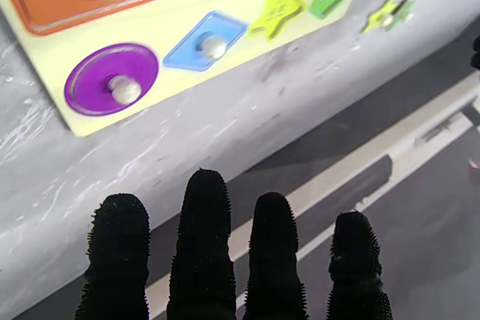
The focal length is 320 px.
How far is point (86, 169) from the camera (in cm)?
22.3
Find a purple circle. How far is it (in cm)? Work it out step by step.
Position in the image: (128, 60)
Edges: (67, 101), (156, 57)
Span in pixels = √((156 − 67)² + (101 − 57)²) = 99 px
True span ≈ 4.8 cm
Depth = focal length × true span ÷ span in pixels = 320 × 4.8 ÷ 99 = 15.5 cm
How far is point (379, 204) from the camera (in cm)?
60.6
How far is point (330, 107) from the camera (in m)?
0.557
